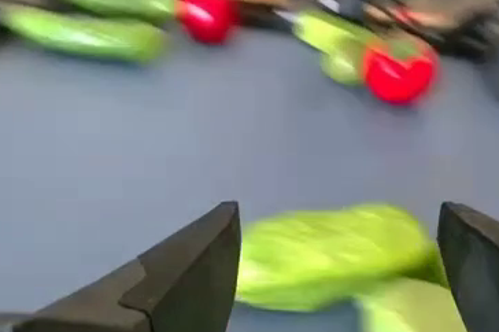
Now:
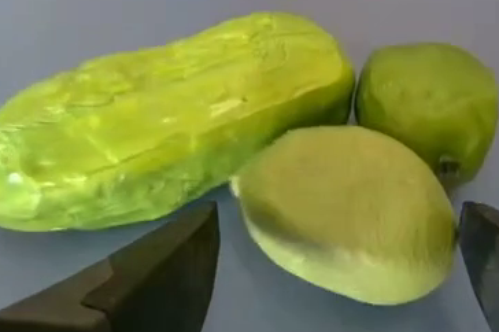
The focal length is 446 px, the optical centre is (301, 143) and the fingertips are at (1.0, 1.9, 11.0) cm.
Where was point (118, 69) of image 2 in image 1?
[309, 223]
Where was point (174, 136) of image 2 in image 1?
[335, 266]
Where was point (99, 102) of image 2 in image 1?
[300, 239]
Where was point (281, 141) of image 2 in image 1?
[401, 284]
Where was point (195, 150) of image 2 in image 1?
[344, 275]
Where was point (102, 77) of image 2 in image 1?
[301, 226]
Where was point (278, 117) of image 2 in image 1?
[390, 266]
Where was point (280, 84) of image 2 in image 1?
[393, 248]
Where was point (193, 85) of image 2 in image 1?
[348, 240]
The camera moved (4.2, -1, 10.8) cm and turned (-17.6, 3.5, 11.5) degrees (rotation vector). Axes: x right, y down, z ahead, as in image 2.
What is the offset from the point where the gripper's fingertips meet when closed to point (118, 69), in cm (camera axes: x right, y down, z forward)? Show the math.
In image 1: (309, 223)
Lens distortion: small
With the camera's turn undone = (309, 223) rotated by (17.6, -3.5, -11.5) degrees = (284, 85)
Disparity in x = 284 - 118 = 166 px
Pixels from centre = 284 - 301 = -17 px
Depth = (focal length × move right - pixels from centre × move ahead) / disparity = (446 × 4.2 - (-17) × 10.8) / 166 = (1873.2 - (-183.6)) / 166 = 2056.8 / 166 = 12.4 cm
Right of the camera = (x - centre x) × depth / focal length = (118 - 301) × 12.4 / 446 = -5.1 cm
Down from the camera = (y - centre y) × depth / focal length = (69 - 143) × 12.4 / 446 = -2.1 cm
From the fingertips = (right, down, depth) - fingertips = (-5.1, -2.1, 12.4) - (1.0, 1.9, 11.0) = (-6.1, -4.0, 1.4) cm
Between the fingers? no
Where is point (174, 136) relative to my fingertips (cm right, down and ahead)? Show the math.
In image 1: (335, 266)
Lens distortion: small
With the camera's turn undone = (335, 266) rotated by (17.6, -3.5, -11.5) degrees = (316, 121)
Disparity in x = 316 - 174 = 142 px
Pixels from centre = 316 - 301 = 15 px
Depth = (focal length × move right - pixels from centre × move ahead) / disparity = (446 × 4.2 - 15 × 10.8) / 142 = (1873.2 - 162) / 142 = 1711.2 / 142 = 12.1 cm
Right of the camera = (x - centre x) × depth / focal length = (174 - 301) × 12.1 / 446 = -3.4 cm
Down from the camera = (y - centre y) × depth / focal length = (136 - 143) × 12.1 / 446 = -0.2 cm
From the fingertips = (right, down, depth) - fingertips = (-3.4, -0.2, 12.1) - (1.0, 1.9, 11.0) = (-4.4, -2.1, 1.1) cm
Between the fingers? no
